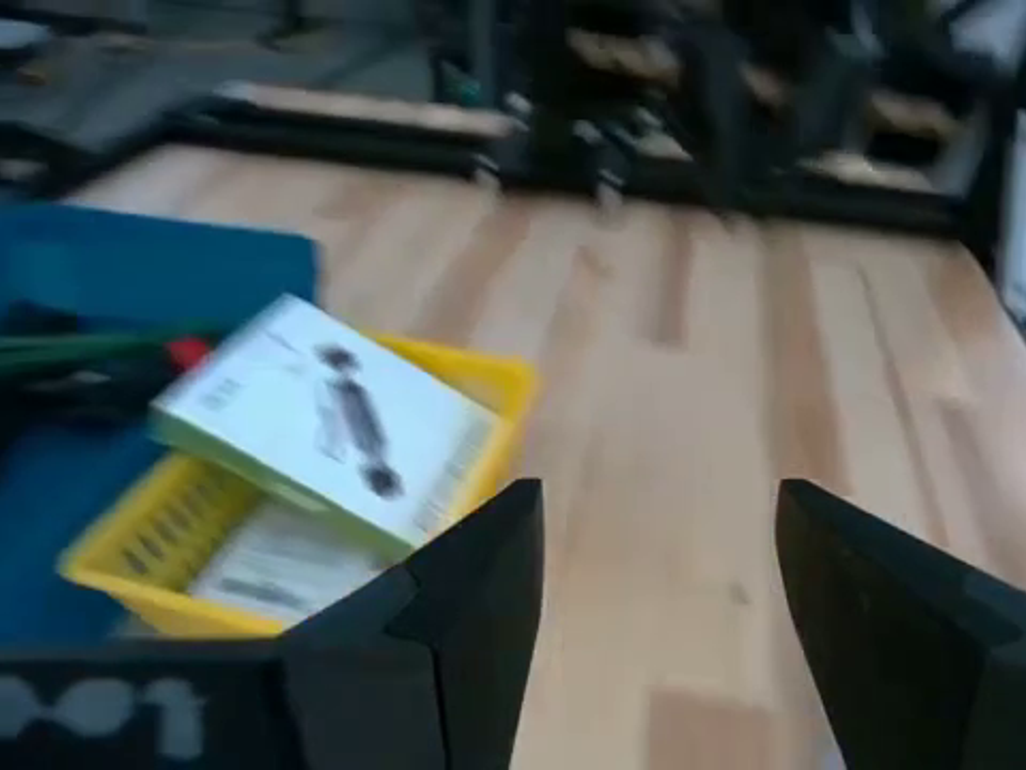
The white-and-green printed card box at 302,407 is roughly 10.9 cm across.
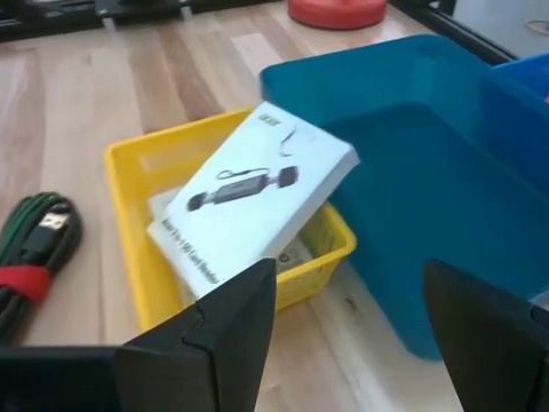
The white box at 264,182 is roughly 11.7 cm across.
